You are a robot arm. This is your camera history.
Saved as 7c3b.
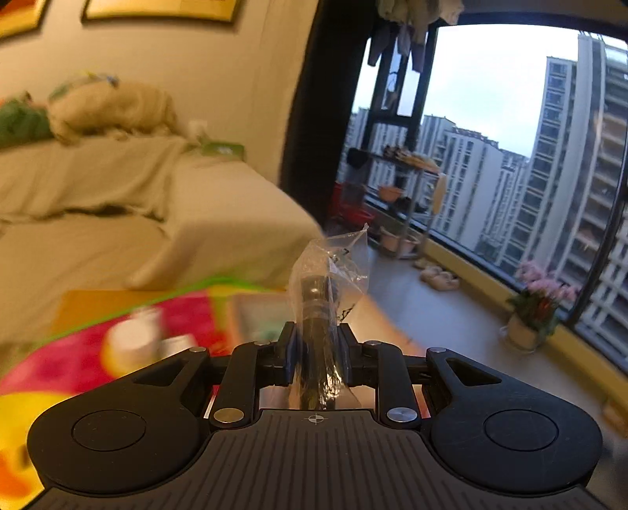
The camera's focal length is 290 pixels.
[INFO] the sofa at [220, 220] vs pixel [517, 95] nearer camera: sofa at [220, 220]
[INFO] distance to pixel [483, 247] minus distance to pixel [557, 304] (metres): 0.90
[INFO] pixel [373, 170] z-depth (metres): 2.80
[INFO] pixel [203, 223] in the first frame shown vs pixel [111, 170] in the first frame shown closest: pixel [203, 223] in the first frame shown
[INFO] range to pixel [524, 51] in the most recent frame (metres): 1.41
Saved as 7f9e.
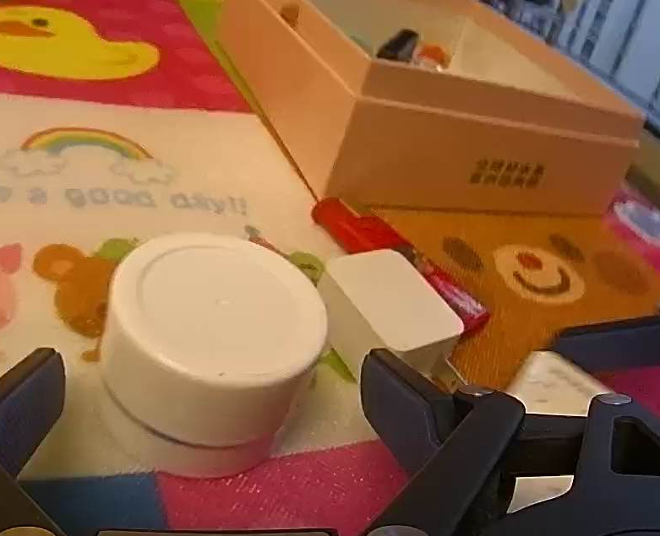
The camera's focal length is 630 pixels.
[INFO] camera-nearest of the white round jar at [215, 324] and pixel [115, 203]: white round jar at [215, 324]
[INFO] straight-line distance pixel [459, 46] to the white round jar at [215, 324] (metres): 0.40
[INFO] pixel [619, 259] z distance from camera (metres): 0.33
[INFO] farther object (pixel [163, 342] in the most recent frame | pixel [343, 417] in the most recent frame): pixel [343, 417] in the most recent frame
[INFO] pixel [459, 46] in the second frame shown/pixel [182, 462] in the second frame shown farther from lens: pixel [459, 46] in the second frame shown
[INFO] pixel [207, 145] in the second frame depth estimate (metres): 0.28
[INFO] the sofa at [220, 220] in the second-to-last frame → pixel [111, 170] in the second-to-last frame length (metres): 0.67
